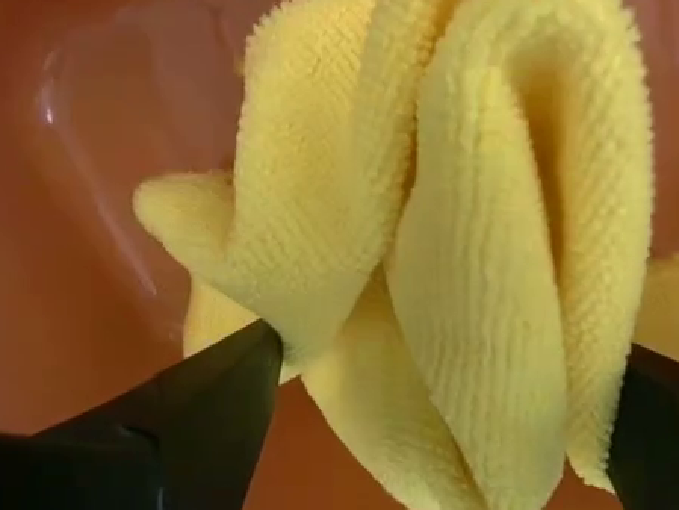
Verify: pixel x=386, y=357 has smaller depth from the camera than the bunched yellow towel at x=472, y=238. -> No
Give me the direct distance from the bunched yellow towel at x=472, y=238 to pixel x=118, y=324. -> About 6.3 inches
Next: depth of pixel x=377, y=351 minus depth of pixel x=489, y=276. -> About 1.1 inches
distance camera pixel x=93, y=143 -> About 6.9 inches
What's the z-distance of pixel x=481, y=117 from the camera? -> About 2.6 inches
